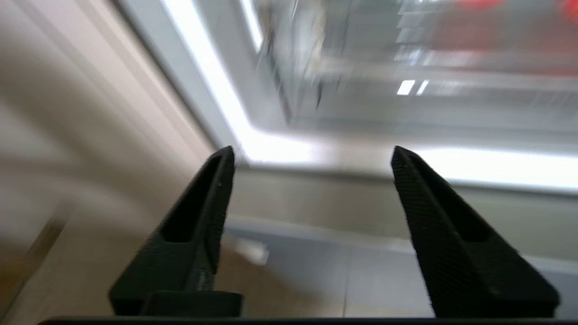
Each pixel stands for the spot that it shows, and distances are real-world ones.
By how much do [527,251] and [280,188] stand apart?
0.730ft

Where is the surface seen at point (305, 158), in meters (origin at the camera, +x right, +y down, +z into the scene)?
(0.016, -0.005, 0.288)

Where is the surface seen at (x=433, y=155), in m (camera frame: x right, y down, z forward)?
(0.122, -0.006, 0.248)

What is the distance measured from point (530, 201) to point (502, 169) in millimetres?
52

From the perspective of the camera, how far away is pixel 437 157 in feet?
0.811

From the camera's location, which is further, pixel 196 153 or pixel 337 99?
pixel 196 153

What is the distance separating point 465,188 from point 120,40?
0.326 meters

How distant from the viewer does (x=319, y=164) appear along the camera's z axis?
290 millimetres

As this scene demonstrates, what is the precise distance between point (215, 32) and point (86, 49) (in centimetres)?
12.3

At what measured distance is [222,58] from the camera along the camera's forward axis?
0.211 m

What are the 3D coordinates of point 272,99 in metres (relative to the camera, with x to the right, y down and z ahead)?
(-0.014, -0.054, 0.249)

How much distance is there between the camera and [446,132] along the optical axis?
245 millimetres

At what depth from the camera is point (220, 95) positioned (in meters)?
0.238

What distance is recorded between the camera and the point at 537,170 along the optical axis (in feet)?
0.771

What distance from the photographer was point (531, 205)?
258 mm

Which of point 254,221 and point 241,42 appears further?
point 254,221

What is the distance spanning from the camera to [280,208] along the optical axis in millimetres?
295

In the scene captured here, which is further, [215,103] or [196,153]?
[196,153]

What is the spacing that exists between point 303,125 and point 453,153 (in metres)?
0.128

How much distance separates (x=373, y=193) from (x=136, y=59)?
24.4 centimetres

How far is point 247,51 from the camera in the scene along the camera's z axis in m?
0.214
